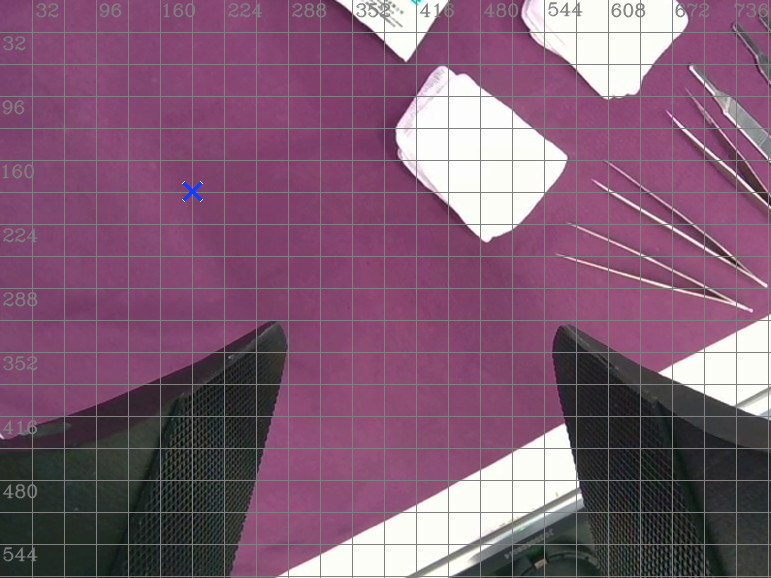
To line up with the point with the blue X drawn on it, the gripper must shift left.
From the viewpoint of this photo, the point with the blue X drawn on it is 231 mm away.
